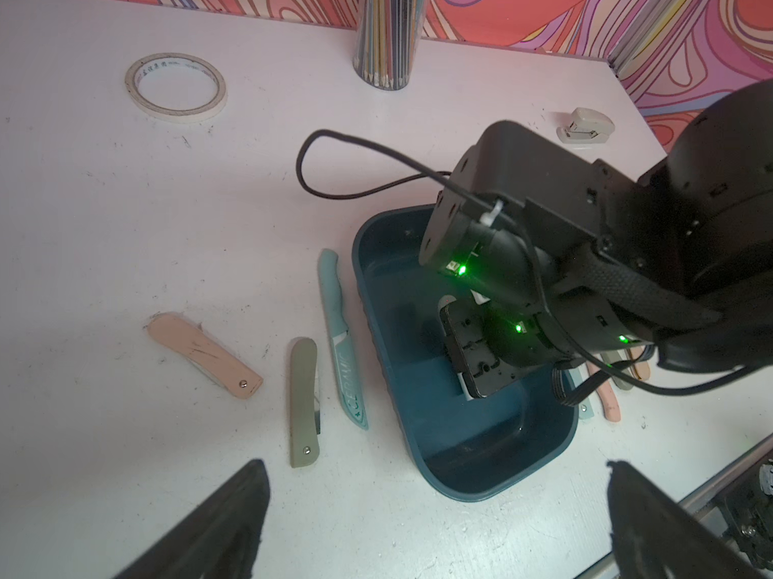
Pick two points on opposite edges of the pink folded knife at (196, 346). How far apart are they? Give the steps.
Actual span ≈ 10.4 cm
Opposite edges: (152, 315), (258, 389)
Span in the image = √((258 − 152)² + (389 − 315)²) = 129 px
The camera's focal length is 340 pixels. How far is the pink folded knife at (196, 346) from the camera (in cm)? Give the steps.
Distance from the camera = focal length × actual span ÷ span in the image = 340 × 10.4 ÷ 129 = 27.4 cm
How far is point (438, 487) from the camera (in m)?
0.240
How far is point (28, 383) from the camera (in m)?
0.245
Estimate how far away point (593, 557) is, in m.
0.314
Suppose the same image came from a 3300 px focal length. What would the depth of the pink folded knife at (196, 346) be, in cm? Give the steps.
Distance from the camera = focal length × actual span ÷ span in the image = 3300 × 10.4 ÷ 129 = 266.0 cm
